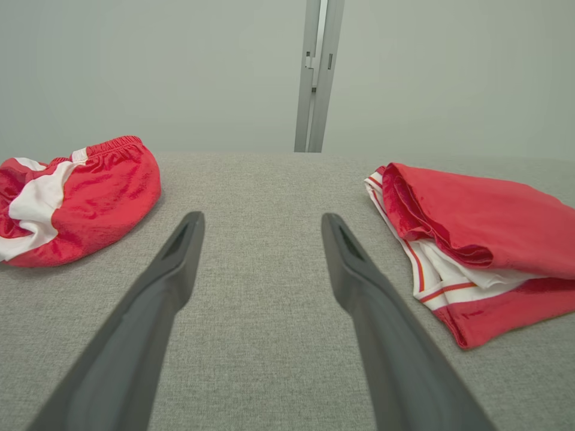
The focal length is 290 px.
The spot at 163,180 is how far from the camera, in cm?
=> 37.4 cm
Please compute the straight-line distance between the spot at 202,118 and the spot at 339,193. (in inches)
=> 20.7 in
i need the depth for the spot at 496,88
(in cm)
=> 80.7 cm
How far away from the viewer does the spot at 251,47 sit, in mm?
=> 674 mm
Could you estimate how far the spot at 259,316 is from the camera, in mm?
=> 223 mm
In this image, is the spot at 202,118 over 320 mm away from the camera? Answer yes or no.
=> yes
